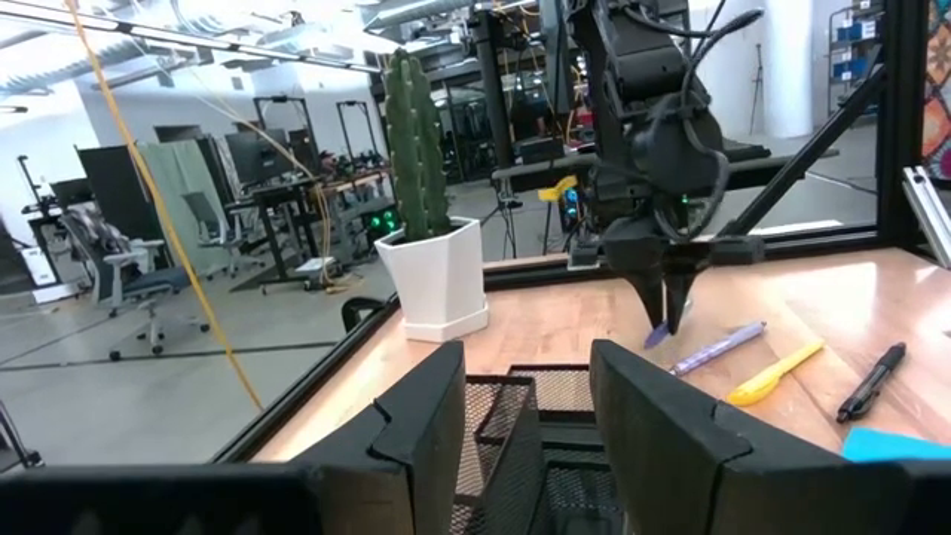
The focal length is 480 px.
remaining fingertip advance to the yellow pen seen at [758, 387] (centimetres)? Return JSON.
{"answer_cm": 25.3}
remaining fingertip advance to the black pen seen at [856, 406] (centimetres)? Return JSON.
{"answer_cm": 20.6}
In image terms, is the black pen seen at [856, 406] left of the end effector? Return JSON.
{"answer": false}
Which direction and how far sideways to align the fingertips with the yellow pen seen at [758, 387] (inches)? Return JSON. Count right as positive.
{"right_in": 8.9}
